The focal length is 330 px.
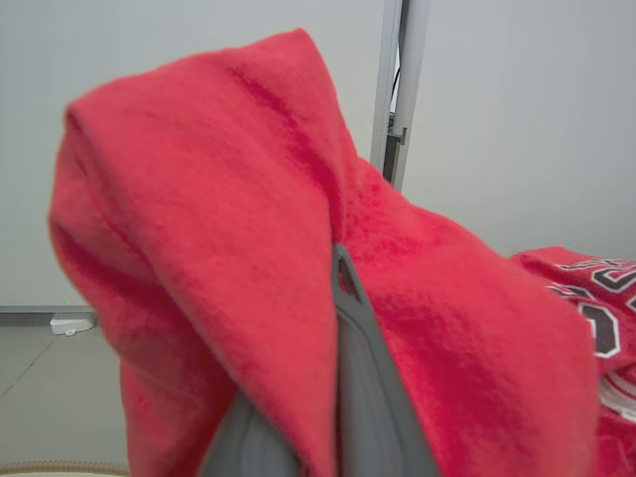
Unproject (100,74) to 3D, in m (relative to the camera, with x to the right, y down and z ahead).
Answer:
(-0.383, -0.289, 0.561)

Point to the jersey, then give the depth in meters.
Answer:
(631, 299), 0.225 meters

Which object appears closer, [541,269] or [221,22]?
[541,269]

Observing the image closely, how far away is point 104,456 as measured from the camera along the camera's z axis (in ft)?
1.763

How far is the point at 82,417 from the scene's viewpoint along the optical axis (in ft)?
1.995

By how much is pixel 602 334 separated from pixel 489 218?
56.5cm

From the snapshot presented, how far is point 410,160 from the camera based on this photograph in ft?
2.192

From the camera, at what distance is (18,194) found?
64.7cm

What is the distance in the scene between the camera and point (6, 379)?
670 millimetres

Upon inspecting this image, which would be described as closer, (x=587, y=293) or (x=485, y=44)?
(x=587, y=293)

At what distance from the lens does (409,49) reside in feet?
1.890

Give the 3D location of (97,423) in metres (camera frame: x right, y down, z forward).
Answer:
(-0.414, 0.347, 0.600)

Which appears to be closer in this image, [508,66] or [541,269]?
[541,269]

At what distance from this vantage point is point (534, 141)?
65.7 centimetres

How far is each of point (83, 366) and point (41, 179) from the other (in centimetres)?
41.0

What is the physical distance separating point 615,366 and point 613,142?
0.698 m

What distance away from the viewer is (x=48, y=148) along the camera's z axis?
611 mm

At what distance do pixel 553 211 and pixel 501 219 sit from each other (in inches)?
4.93
